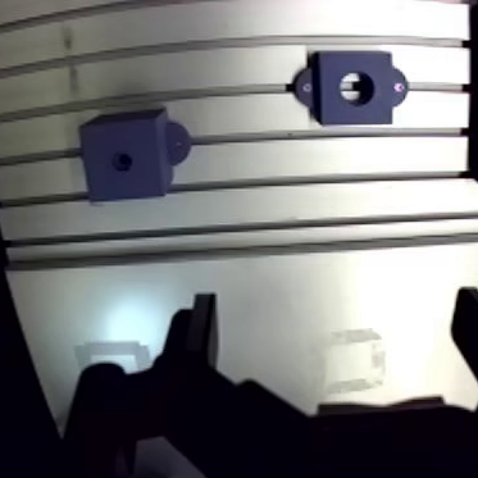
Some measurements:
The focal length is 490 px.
To check whether a tray fits between them, you run a ruler from the housing toward the block located at (141, 140). Which way in the picture does it point, left or right? -> left
Because of the housing, which side of the frame is the risky lane, left or right? -> right
If a marble started at the block located at (141, 140) and rolled straight toward the right edge of the photo, would it cross the photo's centre line? -> yes
